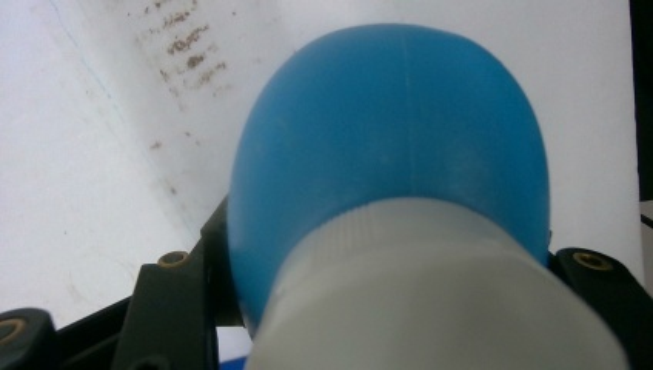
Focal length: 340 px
the spot at pixel (x=479, y=22) depth (from camera): 7.3 inches.
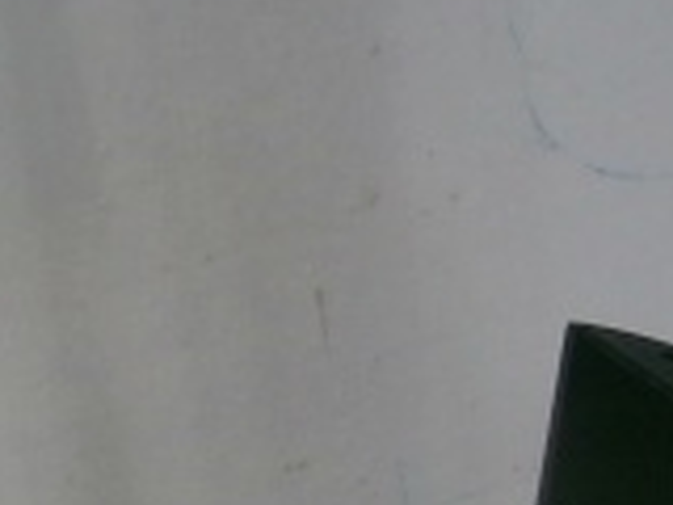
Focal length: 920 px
the spot at pixel (x=616, y=166) depth (from camera): 10.3 inches.
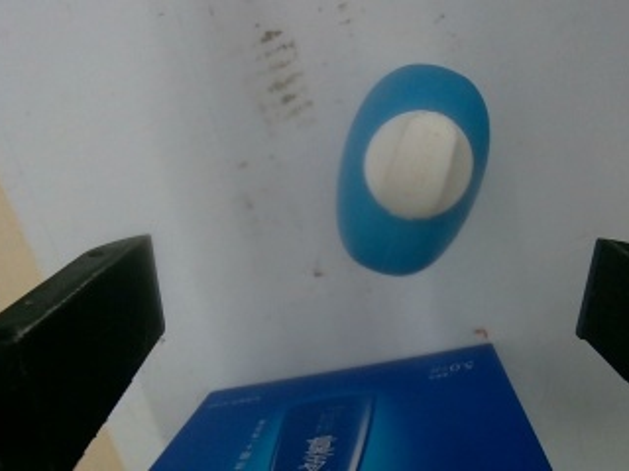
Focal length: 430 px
the spot at pixel (x=75, y=205) depth (from camera): 14.3 inches.
